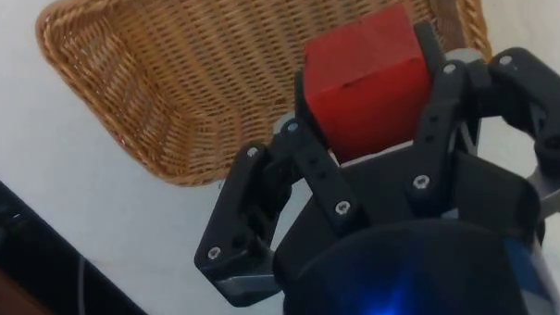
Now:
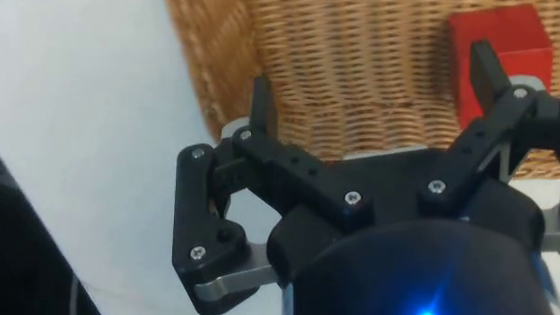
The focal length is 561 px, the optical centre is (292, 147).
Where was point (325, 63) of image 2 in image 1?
[207, 83]
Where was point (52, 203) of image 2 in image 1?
[63, 221]
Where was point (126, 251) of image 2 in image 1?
[129, 248]
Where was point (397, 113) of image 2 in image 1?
[275, 109]
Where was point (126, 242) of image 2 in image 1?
[127, 241]
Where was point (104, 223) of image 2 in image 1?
[105, 230]
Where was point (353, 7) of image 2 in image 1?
[208, 40]
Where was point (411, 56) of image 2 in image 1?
[268, 65]
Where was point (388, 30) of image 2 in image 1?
[241, 49]
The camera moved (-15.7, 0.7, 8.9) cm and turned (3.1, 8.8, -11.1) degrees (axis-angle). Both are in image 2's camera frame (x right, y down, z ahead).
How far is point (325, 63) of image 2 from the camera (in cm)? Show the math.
Same point in image 1: (207, 83)
Lens distortion: small
Corrected for the turn = (207, 83) rotated by (-3.1, -8.8, 11.1) degrees = (129, 88)
Shift in x = 129 - 325 = -196 px
Pixels from centre = 129 - 292 = -163 px
Depth = (focal length * move right - pixels from centre * move ahead) / shift = (561 * (-15.7) - (-163) * 8.9) / (-196) = (-8807.7 - (-1450.7)) / (-196) = -7357 / (-196) = 37.5 cm
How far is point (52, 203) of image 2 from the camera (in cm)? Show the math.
Same point in image 1: (63, 221)
Lens distortion: small
Corrected for the turn = (63, 221) rotated by (-3.1, -8.8, 11.1) degrees = (-61, 201)
Shift in x = -61 - 52 = -113 px
Pixels from centre = -61 - 292 = -353 px
Depth = (focal length * move right - pixels from centre * move ahead) / shift = (561 * (-15.7) - (-353) * 8.9) / (-113) = (-8807.7 - (-3141.7)) / (-113) = -5666 / (-113) = 50.1 cm
